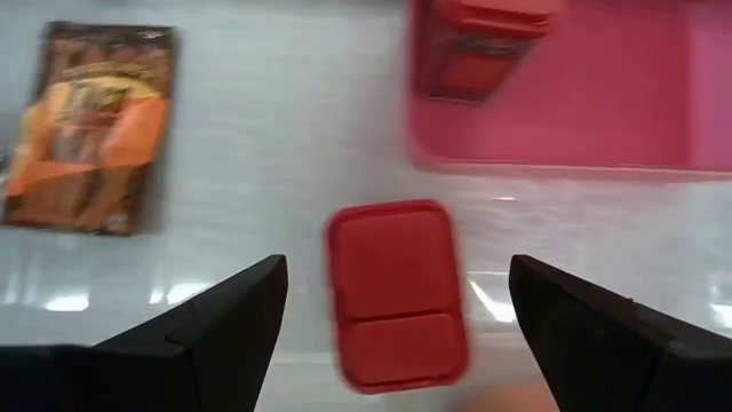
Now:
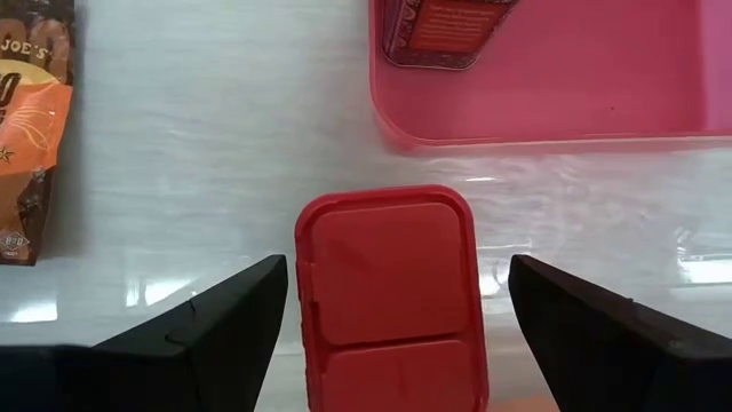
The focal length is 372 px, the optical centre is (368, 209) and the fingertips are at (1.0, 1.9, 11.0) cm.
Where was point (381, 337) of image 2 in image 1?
[392, 311]
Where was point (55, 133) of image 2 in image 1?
[153, 135]
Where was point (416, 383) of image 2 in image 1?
[416, 348]
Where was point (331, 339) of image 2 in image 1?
[352, 313]
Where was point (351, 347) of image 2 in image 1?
[367, 319]
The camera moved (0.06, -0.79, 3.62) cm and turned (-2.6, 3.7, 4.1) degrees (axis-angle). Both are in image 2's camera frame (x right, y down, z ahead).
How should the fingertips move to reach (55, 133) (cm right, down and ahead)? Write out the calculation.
In image 1: (153, 135)
Lens distortion: small
Corrected for the turn = (153, 135) rotated by (2.6, -3.7, -4.1) degrees = (112, 131)
Parallax in x = 112 - 55 = 57 px
Pixels from centre = 112 - 368 = -256 px
Depth = (focal length · move right - pixels from centre · move ahead) / parallax = (372 · 0.06 - (-256) · 3.62) / 57 = (22.32 - (-926.72)) / 57 = 949.04 / 57 = 16.6 cm
Right of the camera ≈ -14.2 cm
Down from the camera ≈ -3.4 cm
Offset = (right, down, depth) - fingertips = (-14.2, -3.4, 16.6) - (1.0, 1.9, 11.0) = (-15.2, -5.3, 5.6) cm
Between the fingers? no
